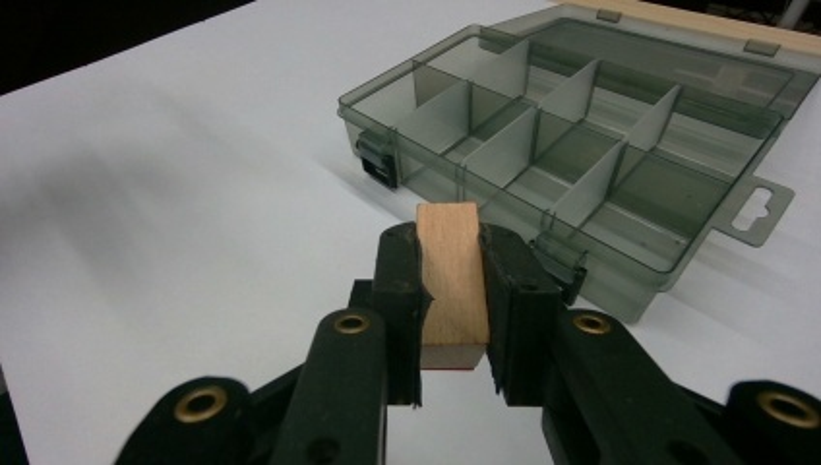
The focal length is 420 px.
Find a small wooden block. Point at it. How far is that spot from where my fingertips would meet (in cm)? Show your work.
Where the fingertips would meet: pixel (443, 256), depth ≈ 11.2 cm
Small wooden block: pixel (450, 278), depth ≈ 8.1 cm
Ahead = object depth - fingertip depth = 8.1 - 11.2 = -3.1 cm
Right of the fingertips ≈ -0.1 cm
Down from the fingertips ≈ 0.2 cm
Distance = √(ahead² + right² + down²) = √((-3.1)² + (-0.1)² + 0.2²) = 3.1 cm
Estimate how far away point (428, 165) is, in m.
0.216
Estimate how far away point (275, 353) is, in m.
0.189
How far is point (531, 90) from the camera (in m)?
0.300
